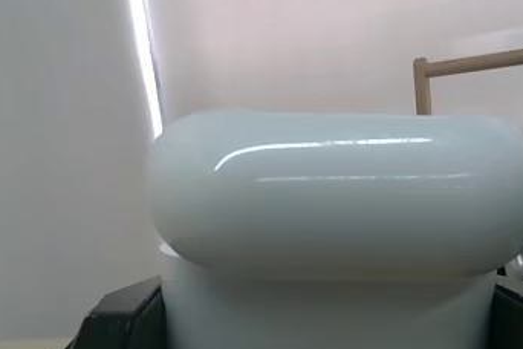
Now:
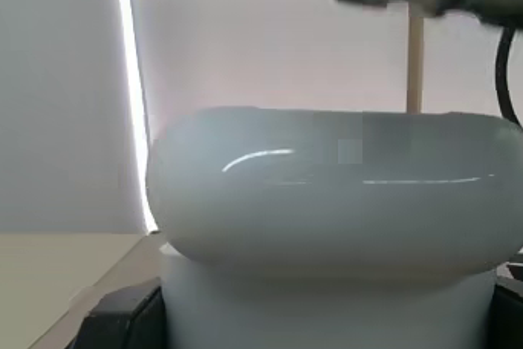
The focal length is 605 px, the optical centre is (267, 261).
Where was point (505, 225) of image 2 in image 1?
on the gripper
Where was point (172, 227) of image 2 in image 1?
on the gripper
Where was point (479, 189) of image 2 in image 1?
moved
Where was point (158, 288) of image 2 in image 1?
on the gripper
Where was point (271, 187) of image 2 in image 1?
moved
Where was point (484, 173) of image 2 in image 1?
moved
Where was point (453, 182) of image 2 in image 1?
moved
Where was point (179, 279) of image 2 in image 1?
on the gripper
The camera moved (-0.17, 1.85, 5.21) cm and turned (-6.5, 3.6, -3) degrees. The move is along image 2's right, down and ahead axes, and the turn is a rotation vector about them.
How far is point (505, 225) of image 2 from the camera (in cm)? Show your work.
In image 1: it moves with the camera, so can't triangulate
Depth by eye ≈ 7.4 cm
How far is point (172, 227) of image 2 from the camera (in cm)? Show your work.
In image 1: it moves with the camera, so can't triangulate
Depth by eye ≈ 7.7 cm
